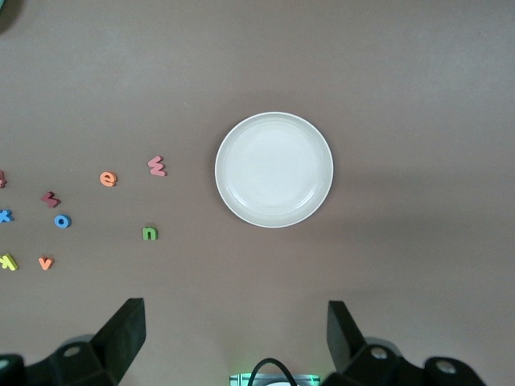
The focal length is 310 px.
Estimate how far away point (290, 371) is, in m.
0.669
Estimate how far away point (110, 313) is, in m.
0.635
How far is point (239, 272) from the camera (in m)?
0.604
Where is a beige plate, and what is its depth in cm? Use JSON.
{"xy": [274, 169], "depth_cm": 54.2}
